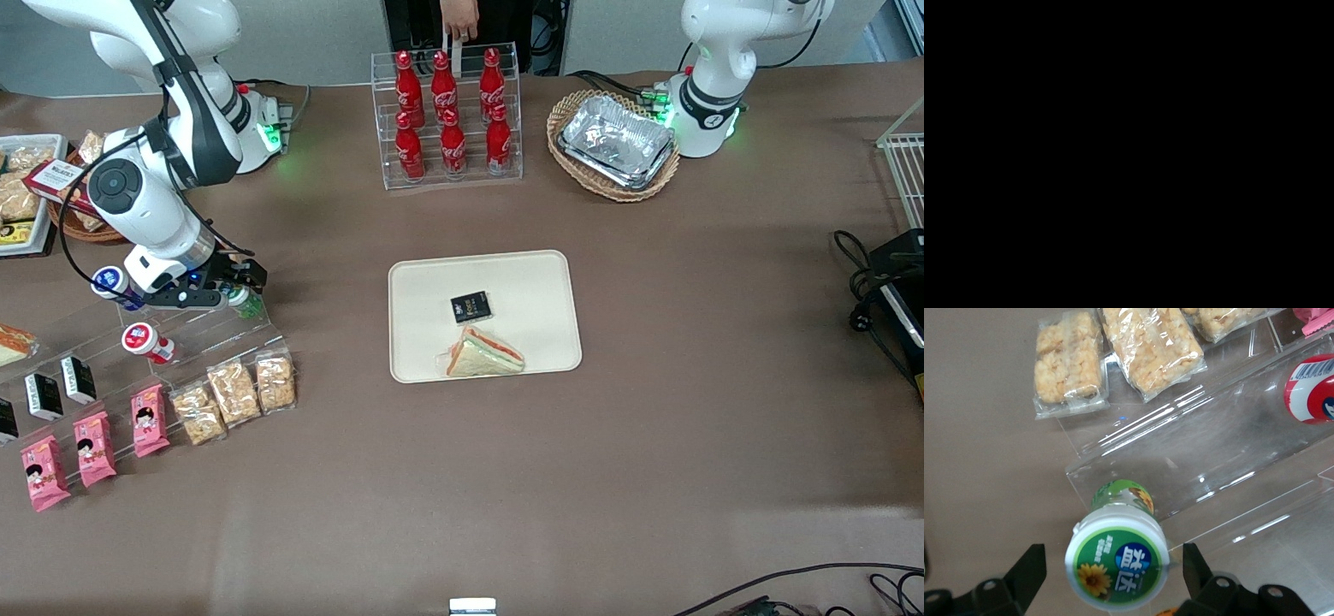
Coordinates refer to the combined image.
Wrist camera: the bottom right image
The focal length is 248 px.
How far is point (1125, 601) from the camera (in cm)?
12.9
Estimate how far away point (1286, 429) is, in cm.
26.4
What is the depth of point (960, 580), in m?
0.316
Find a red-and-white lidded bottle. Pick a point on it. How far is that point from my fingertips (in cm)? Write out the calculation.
Where the fingertips would meet: pixel (1115, 547), depth ≈ 15.5 cm
Red-and-white lidded bottle: pixel (1311, 388), depth ≈ 16.3 cm
Forward = object depth - fingertip depth = 16.3 - 15.5 = 0.8 cm
Right of the fingertips ≈ 13.0 cm
Down from the fingertips ≈ -10.2 cm
Distance = sqrt(forward^2 + right^2 + down^2) = sqrt(0.8^2 + 13.0^2 + (-10.2)^2) = 16.5 cm
